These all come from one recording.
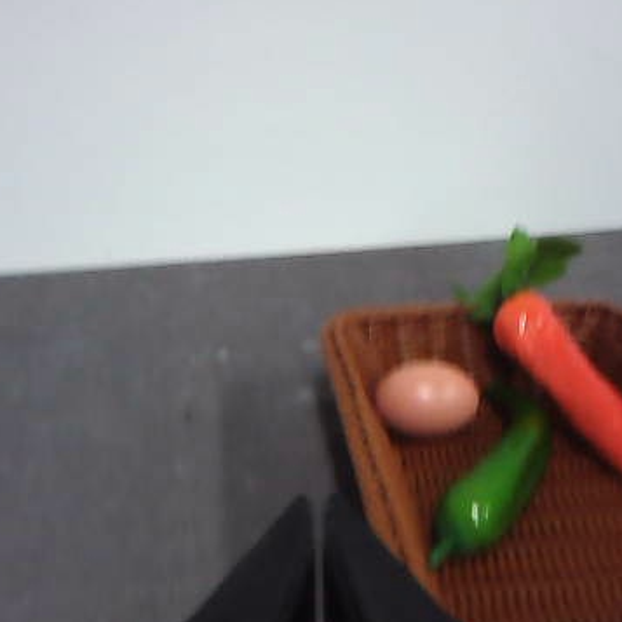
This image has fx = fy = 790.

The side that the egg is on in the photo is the right.
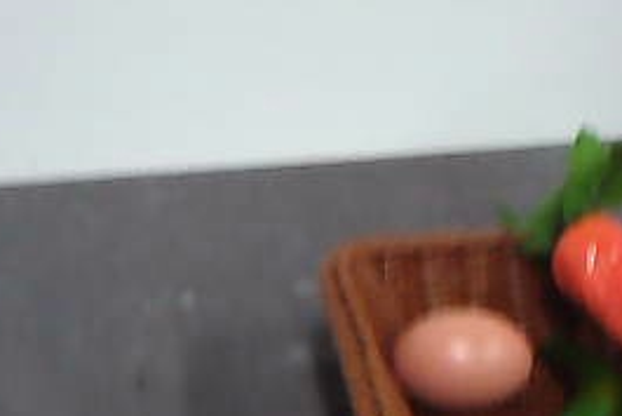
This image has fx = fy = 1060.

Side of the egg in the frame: right.
